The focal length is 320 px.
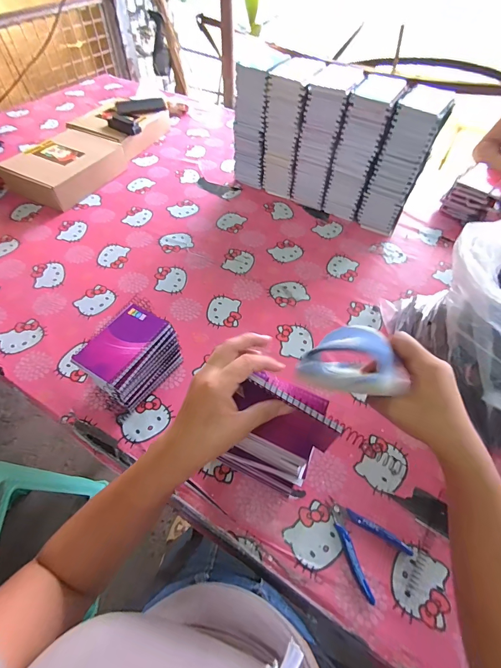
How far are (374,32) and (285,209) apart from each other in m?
1.159

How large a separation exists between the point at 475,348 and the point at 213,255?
22.52 inches

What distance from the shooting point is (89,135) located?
0.956 m

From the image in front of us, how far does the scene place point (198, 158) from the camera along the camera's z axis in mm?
1052

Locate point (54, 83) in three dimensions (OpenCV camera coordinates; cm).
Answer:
(-84.1, -107.3, 137.2)

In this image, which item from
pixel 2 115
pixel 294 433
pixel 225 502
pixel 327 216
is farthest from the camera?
pixel 2 115

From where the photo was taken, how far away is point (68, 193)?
870mm

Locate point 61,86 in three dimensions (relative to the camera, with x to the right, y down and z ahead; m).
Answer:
(-0.817, -1.074, 1.388)

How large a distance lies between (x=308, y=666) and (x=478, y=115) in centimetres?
191.0

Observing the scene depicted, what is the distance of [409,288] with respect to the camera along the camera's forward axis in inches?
29.16

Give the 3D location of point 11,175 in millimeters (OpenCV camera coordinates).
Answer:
(-650, -430, 872)

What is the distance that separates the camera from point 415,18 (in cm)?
130.0

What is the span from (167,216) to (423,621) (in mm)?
949

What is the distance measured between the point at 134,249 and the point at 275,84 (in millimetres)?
509

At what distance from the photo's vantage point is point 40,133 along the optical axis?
3.852ft

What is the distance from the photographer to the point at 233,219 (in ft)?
2.885

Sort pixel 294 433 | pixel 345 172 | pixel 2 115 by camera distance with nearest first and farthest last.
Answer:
pixel 294 433, pixel 345 172, pixel 2 115

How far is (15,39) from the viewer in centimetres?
118.9

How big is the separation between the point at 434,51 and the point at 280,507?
183.1cm

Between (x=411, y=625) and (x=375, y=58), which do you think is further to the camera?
(x=375, y=58)

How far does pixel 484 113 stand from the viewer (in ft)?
4.515

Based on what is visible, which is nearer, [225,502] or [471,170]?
[225,502]
